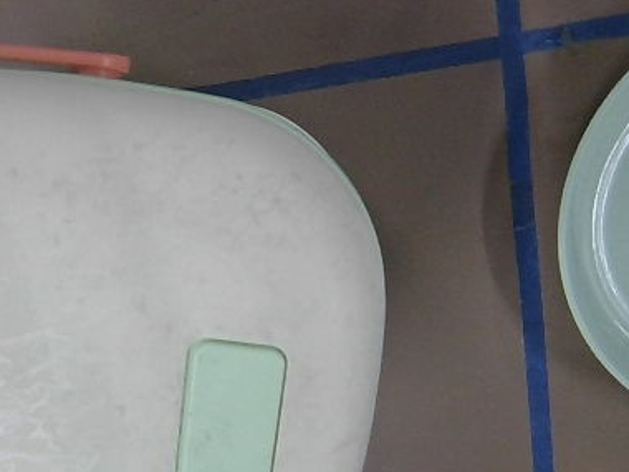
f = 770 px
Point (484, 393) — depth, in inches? 15.3 inches.
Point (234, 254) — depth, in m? 0.193 meters.
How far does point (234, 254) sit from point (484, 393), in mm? 235 millimeters.
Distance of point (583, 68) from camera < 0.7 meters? Yes.
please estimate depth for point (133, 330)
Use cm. 19.4 centimeters.
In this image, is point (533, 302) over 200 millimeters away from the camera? Yes.
